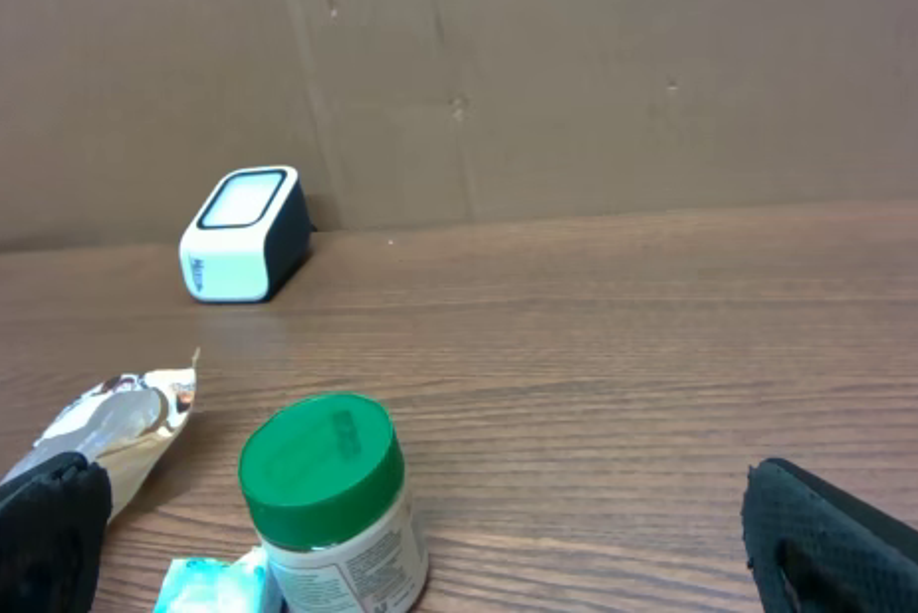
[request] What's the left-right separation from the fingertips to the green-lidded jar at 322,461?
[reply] left by 4.7 cm
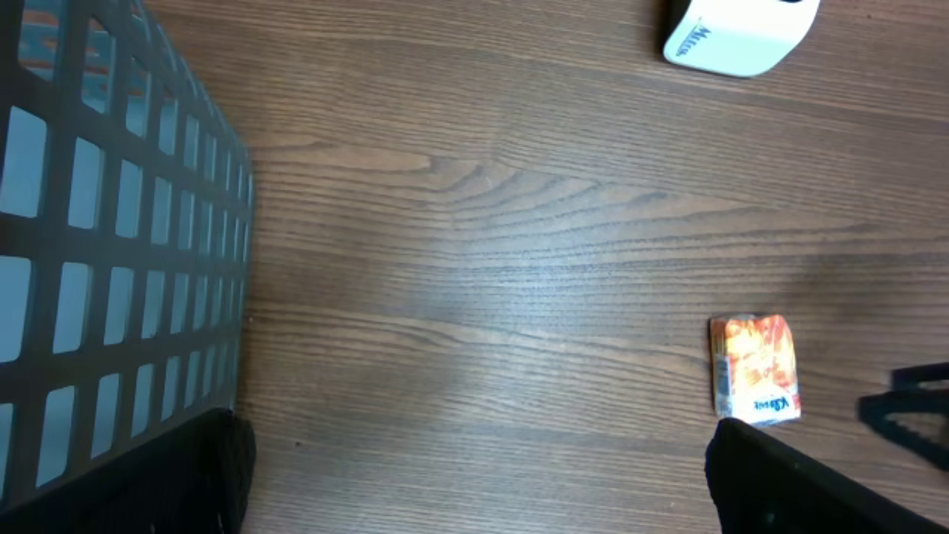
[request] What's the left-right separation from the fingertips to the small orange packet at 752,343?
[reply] right by 20.2 cm
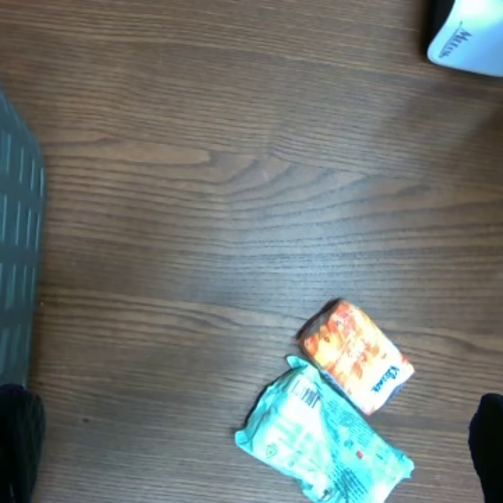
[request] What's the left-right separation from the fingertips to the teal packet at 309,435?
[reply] right by 4.2 cm
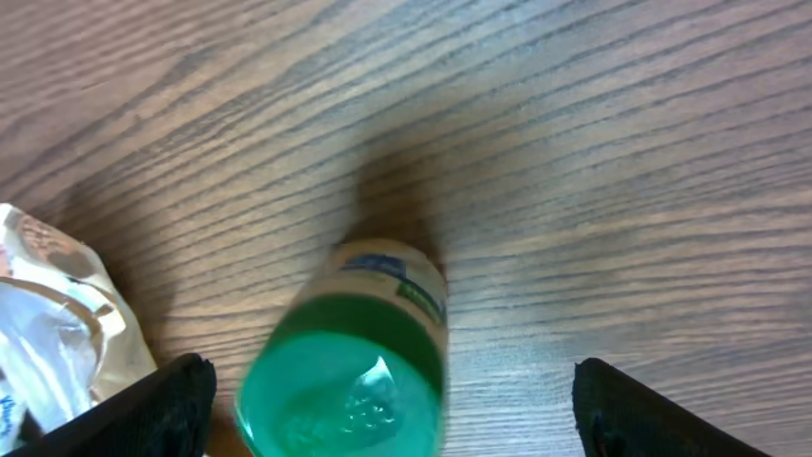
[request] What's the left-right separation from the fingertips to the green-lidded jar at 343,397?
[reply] left by 1.4 cm
